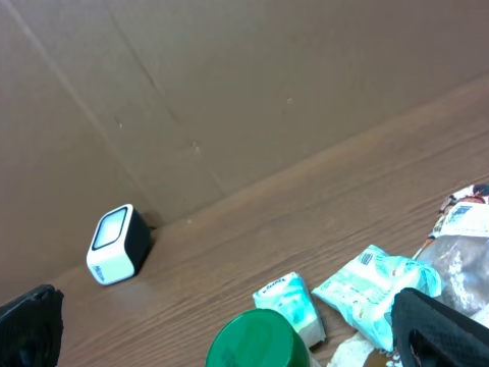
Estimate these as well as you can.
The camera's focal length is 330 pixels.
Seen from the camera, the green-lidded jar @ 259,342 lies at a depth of 8 in.
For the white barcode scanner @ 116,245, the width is 4 in.
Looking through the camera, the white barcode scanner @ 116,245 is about 22 in away.
